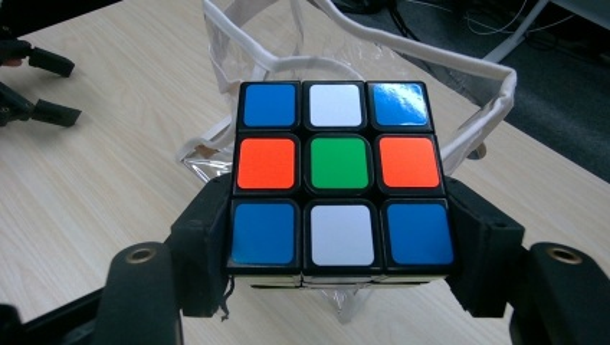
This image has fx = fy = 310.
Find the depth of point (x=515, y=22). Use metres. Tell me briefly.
Estimated at 1.795 m.
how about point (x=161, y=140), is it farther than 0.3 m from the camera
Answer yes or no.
yes
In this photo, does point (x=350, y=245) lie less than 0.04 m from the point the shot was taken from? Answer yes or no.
no
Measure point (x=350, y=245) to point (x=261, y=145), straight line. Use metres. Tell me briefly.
Straight line: 0.031 m.
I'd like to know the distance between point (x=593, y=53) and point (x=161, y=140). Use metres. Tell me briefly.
2.307 m
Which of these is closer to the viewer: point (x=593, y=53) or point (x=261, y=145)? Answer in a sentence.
That's point (x=261, y=145).
